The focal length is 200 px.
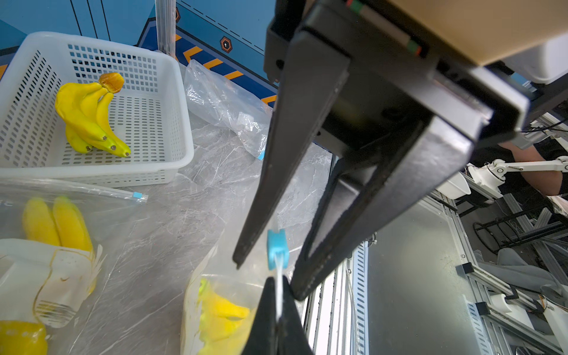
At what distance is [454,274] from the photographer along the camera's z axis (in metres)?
0.62

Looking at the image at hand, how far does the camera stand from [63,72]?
45.0 centimetres

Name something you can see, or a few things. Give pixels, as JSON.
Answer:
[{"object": "blue slider", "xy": [277, 248]}, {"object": "zip-top bag", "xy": [212, 276]}]

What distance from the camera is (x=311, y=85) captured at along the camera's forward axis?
6.8 cm

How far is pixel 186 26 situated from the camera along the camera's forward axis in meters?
0.69

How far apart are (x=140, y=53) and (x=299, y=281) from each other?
627 mm

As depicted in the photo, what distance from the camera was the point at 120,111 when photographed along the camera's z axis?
1.599 feet

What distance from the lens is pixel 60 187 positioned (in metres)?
0.30

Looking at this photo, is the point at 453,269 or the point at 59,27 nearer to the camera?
the point at 59,27

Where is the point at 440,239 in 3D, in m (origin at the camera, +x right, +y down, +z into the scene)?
(0.571, 0.217, 0.697)

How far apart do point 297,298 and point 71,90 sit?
517mm

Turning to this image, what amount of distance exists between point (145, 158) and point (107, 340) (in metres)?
0.31

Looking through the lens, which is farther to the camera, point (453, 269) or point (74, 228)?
point (453, 269)

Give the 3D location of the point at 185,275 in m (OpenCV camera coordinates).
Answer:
(-0.163, 0.168, 0.351)

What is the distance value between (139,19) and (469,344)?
125.0 cm

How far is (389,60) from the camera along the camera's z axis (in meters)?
0.07

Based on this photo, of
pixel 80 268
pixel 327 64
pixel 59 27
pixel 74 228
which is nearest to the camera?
pixel 327 64

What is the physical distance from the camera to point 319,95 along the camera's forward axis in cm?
6.8
